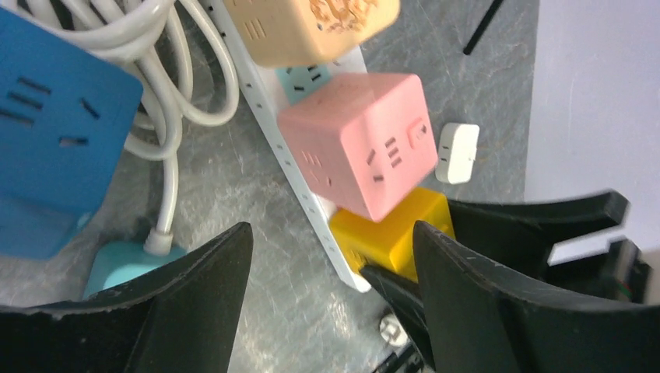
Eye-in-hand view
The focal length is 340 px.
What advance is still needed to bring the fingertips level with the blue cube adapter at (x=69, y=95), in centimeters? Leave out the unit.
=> 1.1
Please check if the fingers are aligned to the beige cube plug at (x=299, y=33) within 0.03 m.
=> nope
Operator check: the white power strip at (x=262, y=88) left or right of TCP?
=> left
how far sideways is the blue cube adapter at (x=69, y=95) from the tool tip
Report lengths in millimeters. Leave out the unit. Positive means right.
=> -83
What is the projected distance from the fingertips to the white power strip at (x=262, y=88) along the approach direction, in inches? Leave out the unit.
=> 3.2
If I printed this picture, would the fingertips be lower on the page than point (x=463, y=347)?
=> nope
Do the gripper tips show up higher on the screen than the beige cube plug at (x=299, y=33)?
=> nope
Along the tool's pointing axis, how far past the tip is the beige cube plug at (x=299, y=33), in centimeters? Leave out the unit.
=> 5.1
